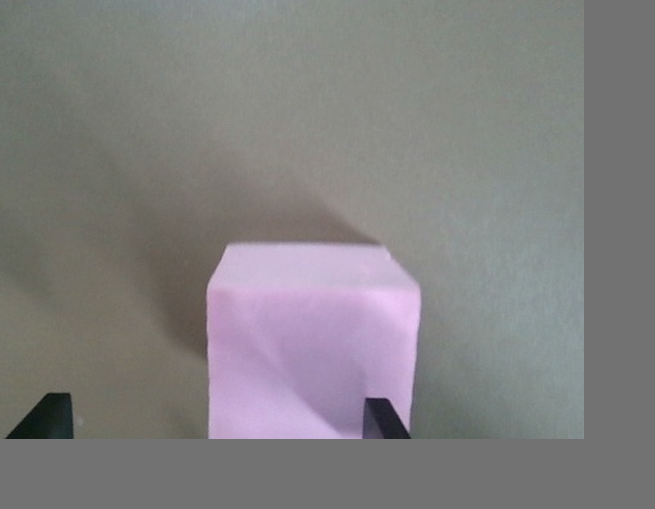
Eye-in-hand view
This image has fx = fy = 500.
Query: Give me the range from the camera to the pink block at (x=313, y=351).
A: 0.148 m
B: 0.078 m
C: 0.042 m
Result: A
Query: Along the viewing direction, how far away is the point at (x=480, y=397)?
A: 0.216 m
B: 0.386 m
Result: A
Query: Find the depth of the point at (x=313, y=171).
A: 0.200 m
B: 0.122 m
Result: A
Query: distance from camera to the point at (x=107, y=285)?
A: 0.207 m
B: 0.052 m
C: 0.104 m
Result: A
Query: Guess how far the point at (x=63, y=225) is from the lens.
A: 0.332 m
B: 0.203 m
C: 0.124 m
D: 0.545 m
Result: B
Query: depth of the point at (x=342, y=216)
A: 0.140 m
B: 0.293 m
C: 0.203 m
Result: C
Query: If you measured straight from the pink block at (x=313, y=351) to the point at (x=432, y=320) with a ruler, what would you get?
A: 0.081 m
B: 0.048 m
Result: A
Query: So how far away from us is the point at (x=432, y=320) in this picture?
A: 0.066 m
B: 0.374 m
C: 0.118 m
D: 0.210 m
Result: D
